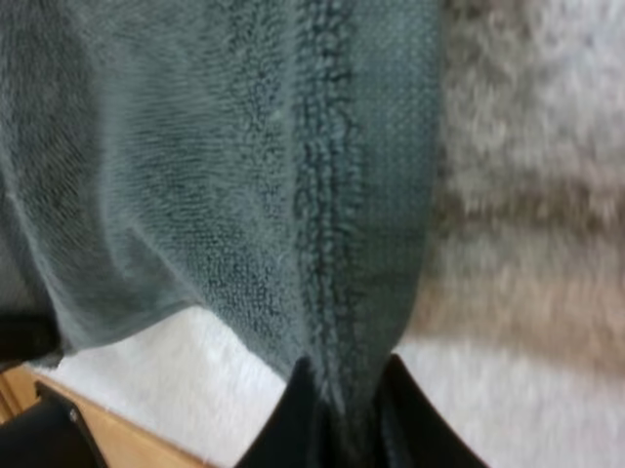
<question>What is the direct line distance between the mat seen at x=527, y=195 and the spot at x=524, y=68 (centimetres)? Round it.</question>
<answer>2 cm</answer>
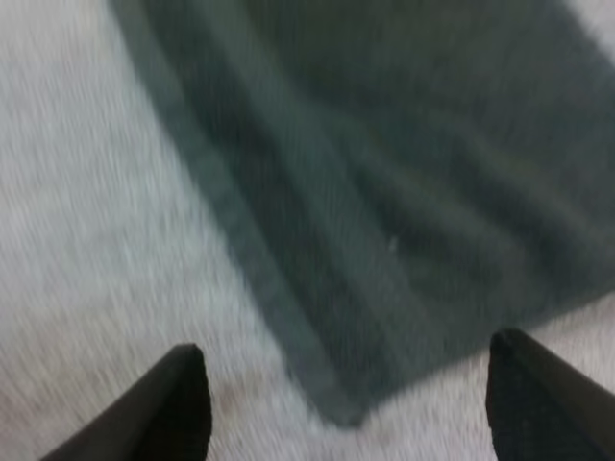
<question>What is the direct line distance between the spot at x=70, y=141 and the spot at x=102, y=82 (centimetres)? Round it.</question>
<answer>3 cm</answer>
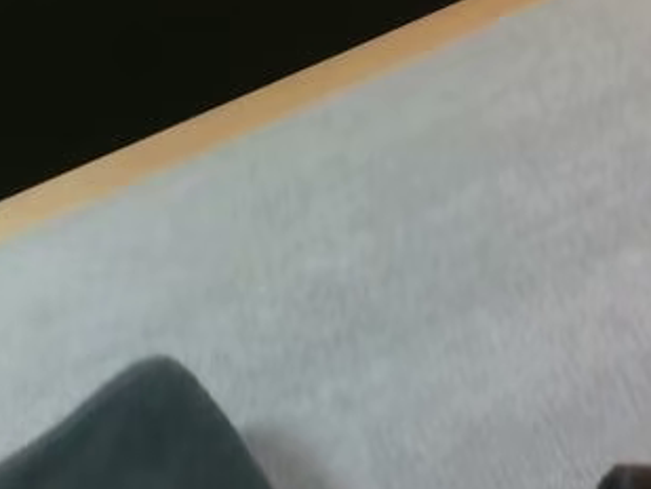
<question>What is the direct line distance between the spot at x=441, y=477 and the spot at x=643, y=372 (centimetres)? Round it.</question>
<answer>9 cm</answer>
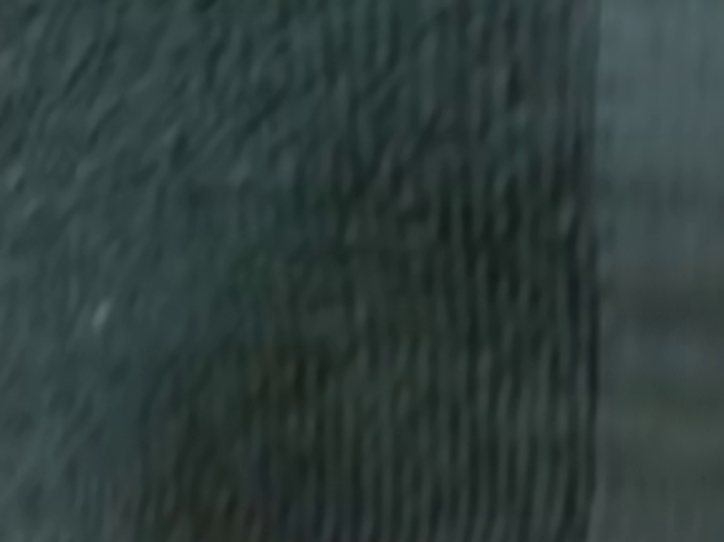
<question>What is the direct line distance between the towel seen at x=104, y=175 and the spot at x=606, y=379 (centimetres)? Round it.</question>
<answer>5 cm</answer>
